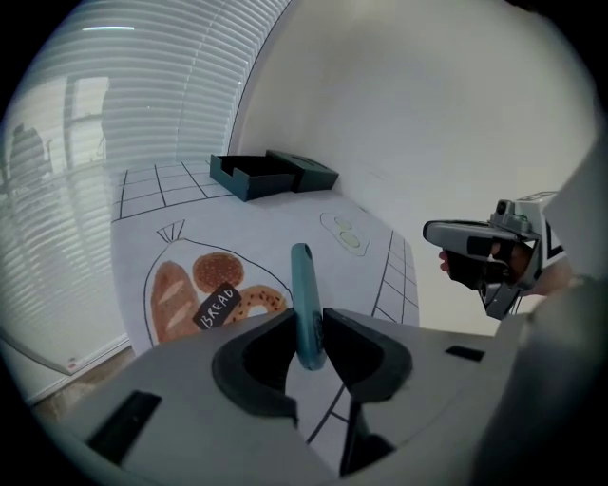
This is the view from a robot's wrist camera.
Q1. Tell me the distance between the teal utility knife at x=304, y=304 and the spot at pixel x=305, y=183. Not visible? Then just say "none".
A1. distance from the teal utility knife at x=304, y=304 to the spot at pixel x=305, y=183 is roughly 33.8 centimeters

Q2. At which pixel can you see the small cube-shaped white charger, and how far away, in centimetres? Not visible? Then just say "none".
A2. none

